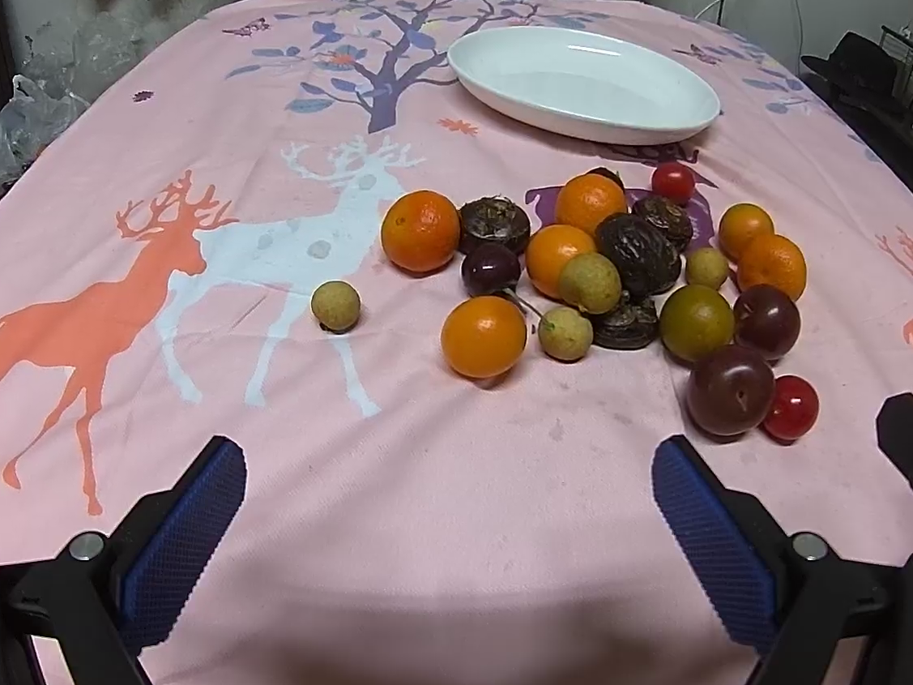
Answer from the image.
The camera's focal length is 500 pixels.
Tapping the big orange near (x=420, y=229) on its right side as the camera sees it: will that move the big orange near (x=420, y=229) away from the red tomato near (x=794, y=408)?
=> Yes.
Is a left pan the correct fix for the red tomato near (x=794, y=408) being off-centre?
=> No.
